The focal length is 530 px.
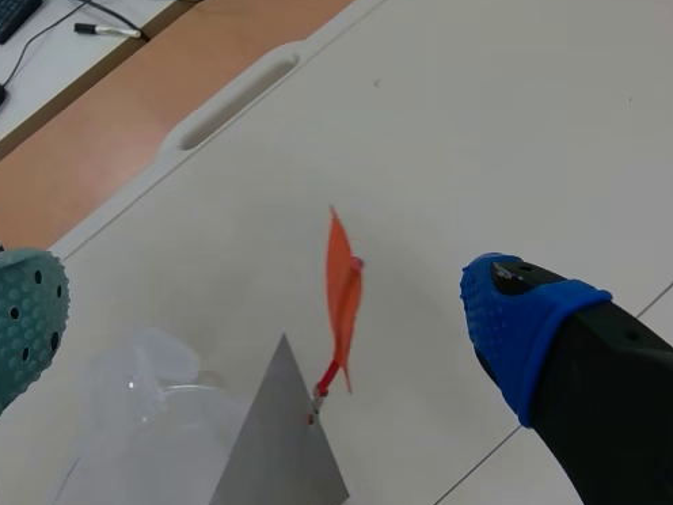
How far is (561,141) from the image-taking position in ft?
0.979

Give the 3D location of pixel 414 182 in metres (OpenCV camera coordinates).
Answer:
(0.045, -0.040, 0.309)

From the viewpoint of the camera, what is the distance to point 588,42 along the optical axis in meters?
0.322

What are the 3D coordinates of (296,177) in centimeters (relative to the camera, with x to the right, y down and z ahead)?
(-2.5, -4.7, 33.0)

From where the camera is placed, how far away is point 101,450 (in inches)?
7.55

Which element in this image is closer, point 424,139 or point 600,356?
point 600,356

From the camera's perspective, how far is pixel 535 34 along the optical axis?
334 millimetres

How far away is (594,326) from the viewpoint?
8.4 cm

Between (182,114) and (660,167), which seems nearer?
(660,167)

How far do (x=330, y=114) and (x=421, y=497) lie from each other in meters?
0.230

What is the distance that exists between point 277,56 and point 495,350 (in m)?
0.336

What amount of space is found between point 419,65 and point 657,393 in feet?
1.012

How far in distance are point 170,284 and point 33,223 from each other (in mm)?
472

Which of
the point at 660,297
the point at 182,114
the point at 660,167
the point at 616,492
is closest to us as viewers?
the point at 616,492

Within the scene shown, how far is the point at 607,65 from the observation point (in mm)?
313

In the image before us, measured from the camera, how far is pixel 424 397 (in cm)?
25.6

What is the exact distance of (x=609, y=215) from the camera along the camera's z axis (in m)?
0.274
